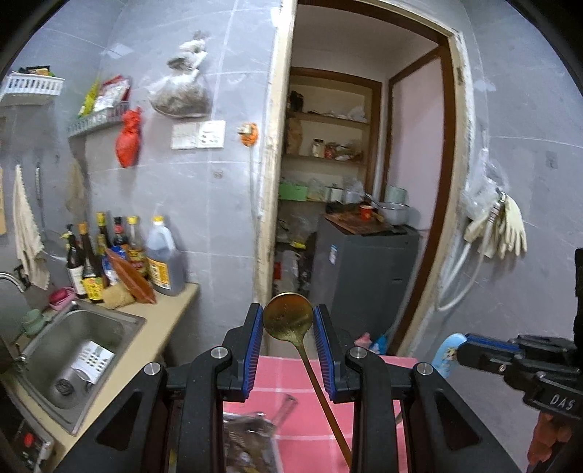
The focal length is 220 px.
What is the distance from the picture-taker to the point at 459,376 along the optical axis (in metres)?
0.633

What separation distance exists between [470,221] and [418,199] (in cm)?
61.6

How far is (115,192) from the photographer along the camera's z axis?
0.623m

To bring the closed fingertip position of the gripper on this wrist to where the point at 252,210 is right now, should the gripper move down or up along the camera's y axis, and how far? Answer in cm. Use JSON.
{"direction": "up", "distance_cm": 16.7}

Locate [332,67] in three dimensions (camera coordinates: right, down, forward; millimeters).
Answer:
(385, -1601, 1412)

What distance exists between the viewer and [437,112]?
86.6cm

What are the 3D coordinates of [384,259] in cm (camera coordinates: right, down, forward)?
(53.0, 3.5, 114.7)

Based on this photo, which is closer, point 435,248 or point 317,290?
point 435,248

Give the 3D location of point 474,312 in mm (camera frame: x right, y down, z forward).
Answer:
(745, 236, 643)

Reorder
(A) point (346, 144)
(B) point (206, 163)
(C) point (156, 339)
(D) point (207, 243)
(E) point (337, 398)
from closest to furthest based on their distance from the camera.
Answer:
(E) point (337, 398) → (C) point (156, 339) → (B) point (206, 163) → (D) point (207, 243) → (A) point (346, 144)

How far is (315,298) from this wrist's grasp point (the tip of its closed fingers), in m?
1.454

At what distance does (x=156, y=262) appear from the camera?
0.619m

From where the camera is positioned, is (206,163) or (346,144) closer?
(206,163)

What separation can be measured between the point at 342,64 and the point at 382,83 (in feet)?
1.277

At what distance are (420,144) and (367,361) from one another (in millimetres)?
1490

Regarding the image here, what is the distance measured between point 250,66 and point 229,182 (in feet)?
1.258

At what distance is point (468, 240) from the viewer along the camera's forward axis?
24.13 inches

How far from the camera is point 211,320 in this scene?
32.10 inches

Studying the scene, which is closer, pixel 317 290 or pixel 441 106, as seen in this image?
pixel 441 106

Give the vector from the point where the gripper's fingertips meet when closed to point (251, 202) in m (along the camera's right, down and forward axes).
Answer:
(-0.109, -0.189, 0.530)

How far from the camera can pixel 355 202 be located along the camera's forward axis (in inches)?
71.02

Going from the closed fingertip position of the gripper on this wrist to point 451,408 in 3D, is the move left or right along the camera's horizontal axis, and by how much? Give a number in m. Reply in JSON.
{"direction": "right", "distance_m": 0.053}

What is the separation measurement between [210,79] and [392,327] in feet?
5.182

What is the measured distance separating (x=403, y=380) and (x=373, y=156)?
197.7 cm

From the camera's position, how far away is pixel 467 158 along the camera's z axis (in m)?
0.590

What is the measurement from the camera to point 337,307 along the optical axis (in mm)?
1226

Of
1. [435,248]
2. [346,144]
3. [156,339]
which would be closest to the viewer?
[156,339]
